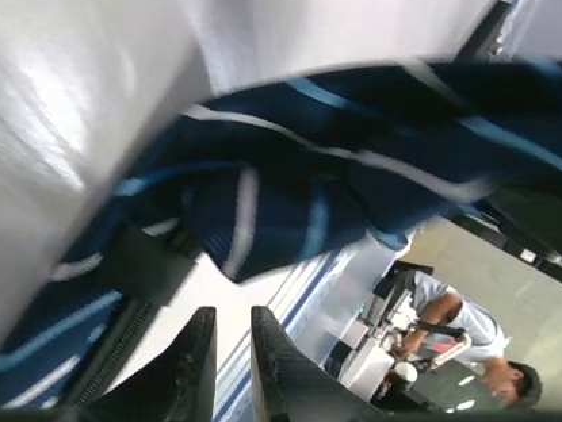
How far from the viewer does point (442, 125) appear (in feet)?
0.395

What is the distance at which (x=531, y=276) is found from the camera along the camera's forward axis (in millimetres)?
4082

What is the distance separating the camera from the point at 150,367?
9.4 cm

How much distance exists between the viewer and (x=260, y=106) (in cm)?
11.3

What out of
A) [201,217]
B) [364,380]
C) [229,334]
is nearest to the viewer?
[201,217]

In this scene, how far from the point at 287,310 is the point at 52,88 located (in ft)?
0.923

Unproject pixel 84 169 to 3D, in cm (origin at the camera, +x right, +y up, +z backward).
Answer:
(-4.1, 0.9, -10.7)

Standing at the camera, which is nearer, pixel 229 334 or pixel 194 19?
pixel 194 19

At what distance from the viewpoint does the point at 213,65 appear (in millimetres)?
129

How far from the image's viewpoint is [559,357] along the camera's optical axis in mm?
3959

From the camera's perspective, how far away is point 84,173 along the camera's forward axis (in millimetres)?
107

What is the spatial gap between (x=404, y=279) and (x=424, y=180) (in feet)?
8.039

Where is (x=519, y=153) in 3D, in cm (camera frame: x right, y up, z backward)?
(5.0, 1.2, -11.5)

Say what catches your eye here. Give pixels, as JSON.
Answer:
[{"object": "tie", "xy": [367, 156]}]

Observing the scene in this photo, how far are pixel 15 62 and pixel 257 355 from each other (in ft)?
0.222

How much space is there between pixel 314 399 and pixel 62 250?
0.215 ft

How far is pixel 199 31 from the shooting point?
0.117 metres

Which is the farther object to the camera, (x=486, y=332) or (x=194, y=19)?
(x=486, y=332)
